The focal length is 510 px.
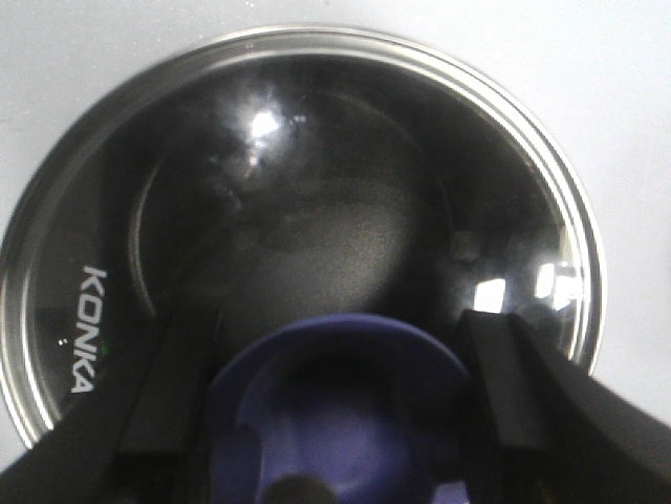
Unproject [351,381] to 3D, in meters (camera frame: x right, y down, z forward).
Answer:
(0.003, 0.033, 0.110)

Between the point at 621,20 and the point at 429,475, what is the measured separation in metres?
0.221

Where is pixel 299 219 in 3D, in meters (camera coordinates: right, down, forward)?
(-0.016, -0.004, 0.223)

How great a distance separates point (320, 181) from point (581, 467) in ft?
0.537

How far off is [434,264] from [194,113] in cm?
11.6

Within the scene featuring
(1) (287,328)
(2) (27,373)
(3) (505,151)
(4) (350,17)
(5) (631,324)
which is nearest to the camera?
(1) (287,328)

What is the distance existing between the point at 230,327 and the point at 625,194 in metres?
0.197

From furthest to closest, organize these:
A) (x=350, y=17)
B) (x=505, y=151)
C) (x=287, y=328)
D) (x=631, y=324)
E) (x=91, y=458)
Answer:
(x=631, y=324) > (x=350, y=17) > (x=505, y=151) > (x=287, y=328) > (x=91, y=458)

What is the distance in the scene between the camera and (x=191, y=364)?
89 millimetres

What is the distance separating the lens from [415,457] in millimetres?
104

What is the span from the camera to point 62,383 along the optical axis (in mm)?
154

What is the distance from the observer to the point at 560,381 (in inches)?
3.31

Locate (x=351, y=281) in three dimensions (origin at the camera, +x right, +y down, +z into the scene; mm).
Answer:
(7, 24, 233)

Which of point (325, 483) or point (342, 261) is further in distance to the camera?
point (342, 261)

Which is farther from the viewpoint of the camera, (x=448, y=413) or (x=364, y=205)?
(x=364, y=205)

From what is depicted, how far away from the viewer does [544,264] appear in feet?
0.592

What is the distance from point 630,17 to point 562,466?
0.224 metres

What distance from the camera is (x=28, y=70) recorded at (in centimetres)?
20.0

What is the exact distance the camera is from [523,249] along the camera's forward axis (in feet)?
0.632

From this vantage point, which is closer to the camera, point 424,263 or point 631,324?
point 424,263

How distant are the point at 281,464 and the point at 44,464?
49 millimetres

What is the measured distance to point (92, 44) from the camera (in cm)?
20.0

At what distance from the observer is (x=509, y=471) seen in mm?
80
